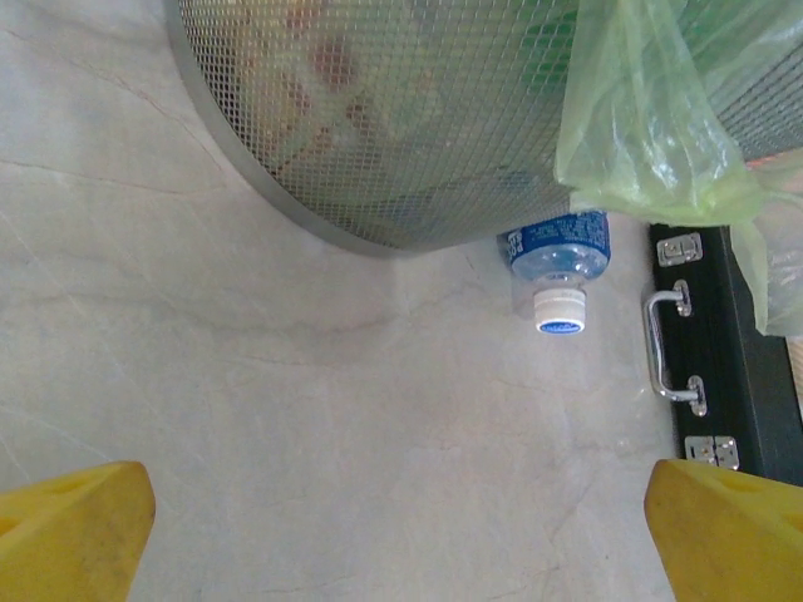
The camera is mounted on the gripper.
Question: Which edge of the bottle at (x=558, y=253), right or left as the camera sees it, should a person grab to hold it at the end nearest the gripper?
Answer: Left.

Question: Is a rightward sweep from the image centre the one that risks meeting the bottle at (x=558, y=253)?
Answer: Yes.

